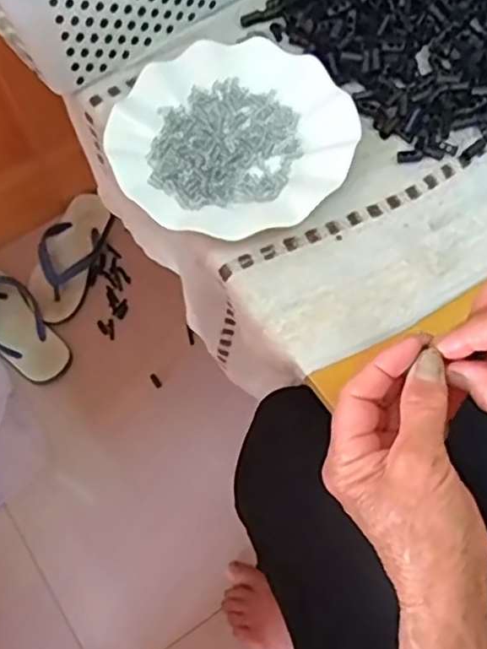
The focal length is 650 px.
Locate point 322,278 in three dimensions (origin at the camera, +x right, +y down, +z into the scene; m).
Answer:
(0.058, -0.031, 0.474)

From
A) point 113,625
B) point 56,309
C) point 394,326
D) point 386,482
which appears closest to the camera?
point 386,482

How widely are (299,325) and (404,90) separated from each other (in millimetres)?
222

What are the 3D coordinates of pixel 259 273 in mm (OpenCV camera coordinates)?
(12, -36, 479)

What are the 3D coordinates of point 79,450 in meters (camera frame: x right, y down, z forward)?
(-0.239, 0.187, 0.942)

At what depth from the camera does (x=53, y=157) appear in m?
1.007

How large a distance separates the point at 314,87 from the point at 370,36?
6.7cm

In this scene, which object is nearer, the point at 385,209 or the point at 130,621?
the point at 385,209

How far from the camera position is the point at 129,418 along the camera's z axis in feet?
3.170

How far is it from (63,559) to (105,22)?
26.30 inches

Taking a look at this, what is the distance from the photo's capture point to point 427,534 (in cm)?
29.7

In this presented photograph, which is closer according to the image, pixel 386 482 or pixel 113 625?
pixel 386 482

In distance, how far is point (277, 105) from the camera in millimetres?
536

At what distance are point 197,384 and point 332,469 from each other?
0.659m

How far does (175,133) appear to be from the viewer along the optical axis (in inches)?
20.67

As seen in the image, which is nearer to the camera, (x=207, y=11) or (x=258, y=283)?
(x=258, y=283)

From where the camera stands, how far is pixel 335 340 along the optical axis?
1.480 ft

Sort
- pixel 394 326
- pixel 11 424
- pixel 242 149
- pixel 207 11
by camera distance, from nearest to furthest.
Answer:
pixel 394 326 → pixel 242 149 → pixel 207 11 → pixel 11 424

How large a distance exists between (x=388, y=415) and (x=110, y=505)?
2.161ft

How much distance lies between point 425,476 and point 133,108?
0.373 metres

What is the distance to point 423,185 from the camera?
0.503 m

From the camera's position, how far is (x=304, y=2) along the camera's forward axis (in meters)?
0.567

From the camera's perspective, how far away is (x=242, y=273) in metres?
0.479
